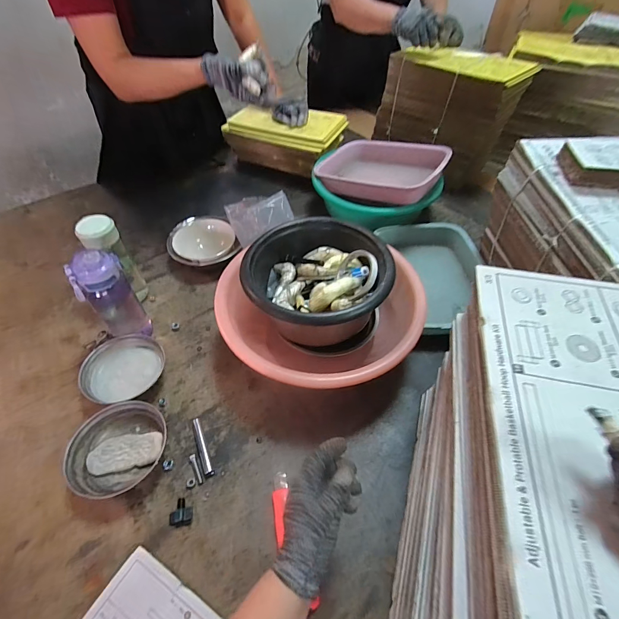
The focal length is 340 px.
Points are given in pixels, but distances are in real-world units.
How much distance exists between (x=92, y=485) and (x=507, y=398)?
58.2 cm

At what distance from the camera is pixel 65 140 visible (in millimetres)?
1842

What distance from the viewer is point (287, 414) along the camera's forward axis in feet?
1.970

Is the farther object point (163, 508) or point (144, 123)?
point (144, 123)

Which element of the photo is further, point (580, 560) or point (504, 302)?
point (504, 302)

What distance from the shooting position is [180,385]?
651 millimetres

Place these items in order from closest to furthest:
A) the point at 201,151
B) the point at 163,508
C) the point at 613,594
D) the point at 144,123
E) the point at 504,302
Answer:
the point at 613,594
the point at 504,302
the point at 163,508
the point at 144,123
the point at 201,151

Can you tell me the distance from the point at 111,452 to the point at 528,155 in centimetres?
90.0

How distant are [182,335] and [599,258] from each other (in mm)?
731

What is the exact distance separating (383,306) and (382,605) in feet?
1.595

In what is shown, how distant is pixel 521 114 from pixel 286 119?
76.2cm

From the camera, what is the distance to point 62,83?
1.710 metres

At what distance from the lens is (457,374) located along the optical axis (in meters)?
0.412

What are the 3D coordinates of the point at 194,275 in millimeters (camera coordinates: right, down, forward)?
(-287, -85, 841)

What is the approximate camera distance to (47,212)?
39.26 inches

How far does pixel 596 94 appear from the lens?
992 mm

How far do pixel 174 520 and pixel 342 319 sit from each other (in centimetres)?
38.4

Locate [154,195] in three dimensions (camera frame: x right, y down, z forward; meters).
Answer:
(-0.511, -0.378, 1.111)

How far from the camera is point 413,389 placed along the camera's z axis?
2.079ft

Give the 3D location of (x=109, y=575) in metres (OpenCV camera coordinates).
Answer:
(-0.278, 0.370, 0.467)

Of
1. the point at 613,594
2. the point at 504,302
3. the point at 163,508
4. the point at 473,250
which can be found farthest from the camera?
the point at 473,250

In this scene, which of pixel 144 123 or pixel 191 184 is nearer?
pixel 144 123

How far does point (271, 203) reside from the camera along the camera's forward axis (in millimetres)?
776
